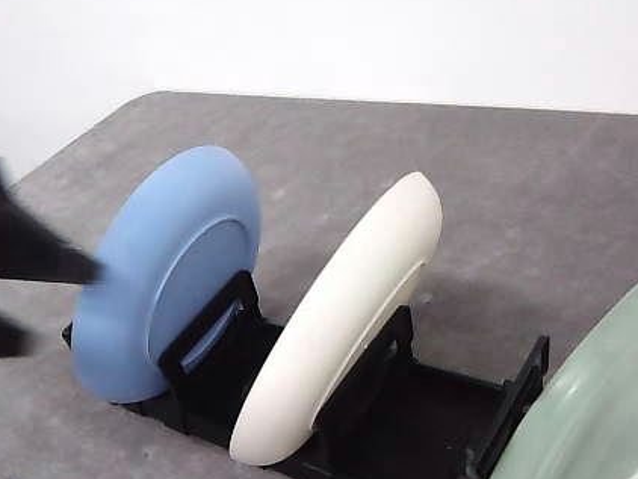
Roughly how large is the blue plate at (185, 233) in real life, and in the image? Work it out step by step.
Physical size ≈ 18.6 cm
Opposite edges: (81, 384), (241, 163)
Apparent size = √((241 - 81)² + (384 - 163)²) = 273 px
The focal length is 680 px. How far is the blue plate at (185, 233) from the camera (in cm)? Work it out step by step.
Depth = focal length · physical size / apparent size = 680 · 18.6 / 273 = 46.3 cm
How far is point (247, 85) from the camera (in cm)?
96.3
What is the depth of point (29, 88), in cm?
133.4
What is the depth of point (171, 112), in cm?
100.4
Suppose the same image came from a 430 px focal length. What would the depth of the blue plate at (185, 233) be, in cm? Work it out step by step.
Depth = focal length · physical size / apparent size = 430 · 18.6 / 273 = 29.3 cm
